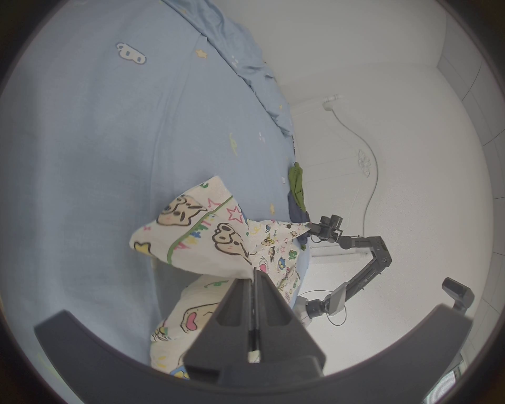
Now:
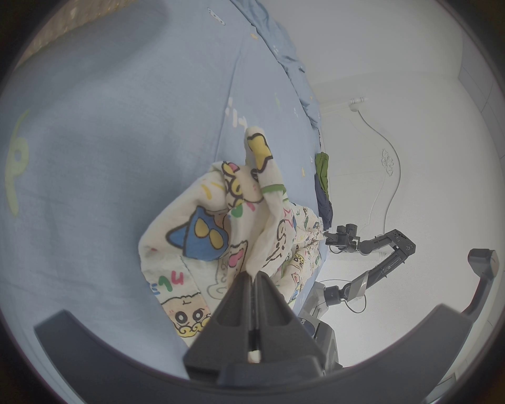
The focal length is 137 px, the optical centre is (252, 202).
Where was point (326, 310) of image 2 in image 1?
[309, 322]
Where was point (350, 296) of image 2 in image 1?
[330, 310]
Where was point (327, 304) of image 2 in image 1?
[310, 317]
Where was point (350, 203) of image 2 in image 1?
[328, 207]
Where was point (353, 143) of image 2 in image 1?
[327, 145]
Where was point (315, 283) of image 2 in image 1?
[297, 298]
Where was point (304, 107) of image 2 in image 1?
[274, 118]
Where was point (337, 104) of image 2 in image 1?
[310, 103]
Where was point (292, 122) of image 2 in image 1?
[256, 155]
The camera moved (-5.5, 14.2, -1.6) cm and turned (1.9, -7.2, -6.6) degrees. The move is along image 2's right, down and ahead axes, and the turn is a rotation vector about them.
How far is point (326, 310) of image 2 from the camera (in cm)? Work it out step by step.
Same point in image 1: (309, 322)
Lens distortion: too large to triangulate
Depth by eye ≈ 44.0 cm
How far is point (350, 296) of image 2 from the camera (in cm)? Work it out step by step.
Same point in image 1: (330, 310)
Lens distortion: too large to triangulate
Depth by eye ≈ 38.2 cm
